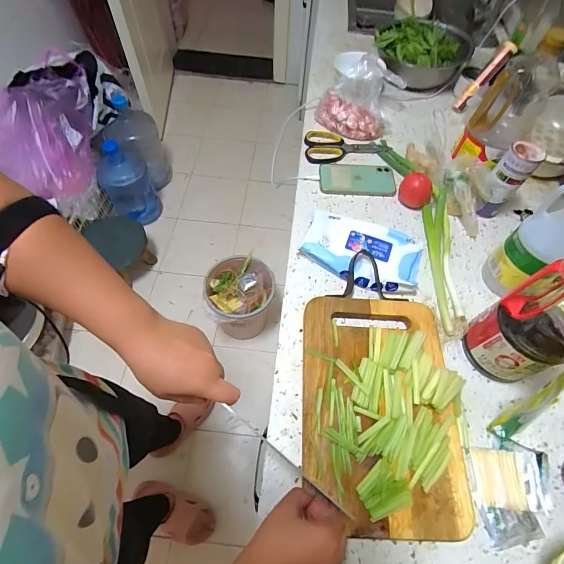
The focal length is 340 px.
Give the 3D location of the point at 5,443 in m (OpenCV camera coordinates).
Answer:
(-0.155, 0.091, 0.188)

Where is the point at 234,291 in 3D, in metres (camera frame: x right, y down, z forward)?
(-0.160, 0.031, 1.132)

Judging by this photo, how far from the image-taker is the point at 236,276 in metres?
1.186

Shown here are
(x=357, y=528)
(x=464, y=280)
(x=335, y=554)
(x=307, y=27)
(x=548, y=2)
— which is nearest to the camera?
(x=335, y=554)

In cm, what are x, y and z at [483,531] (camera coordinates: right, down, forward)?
(24.1, 29.9, 40.2)

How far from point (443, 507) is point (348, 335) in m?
0.230

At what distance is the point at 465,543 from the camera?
15.61 inches

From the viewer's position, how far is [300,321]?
0.529 metres

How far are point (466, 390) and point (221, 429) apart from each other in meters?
0.904

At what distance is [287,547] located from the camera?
0.305 meters

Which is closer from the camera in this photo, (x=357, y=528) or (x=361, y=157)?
(x=357, y=528)

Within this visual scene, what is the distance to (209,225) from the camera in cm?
158.5

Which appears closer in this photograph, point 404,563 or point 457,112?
point 404,563

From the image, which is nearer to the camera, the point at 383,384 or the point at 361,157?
the point at 383,384

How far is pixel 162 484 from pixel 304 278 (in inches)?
36.50

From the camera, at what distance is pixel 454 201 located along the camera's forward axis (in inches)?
25.13

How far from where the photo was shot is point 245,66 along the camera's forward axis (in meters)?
2.123

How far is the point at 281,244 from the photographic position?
4.858 feet

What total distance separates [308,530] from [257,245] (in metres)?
1.251

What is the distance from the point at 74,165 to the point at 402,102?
115.4cm

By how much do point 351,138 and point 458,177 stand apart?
0.807 feet

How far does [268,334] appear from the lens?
131.5cm

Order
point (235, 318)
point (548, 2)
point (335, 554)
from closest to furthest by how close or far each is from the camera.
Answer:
point (335, 554)
point (548, 2)
point (235, 318)
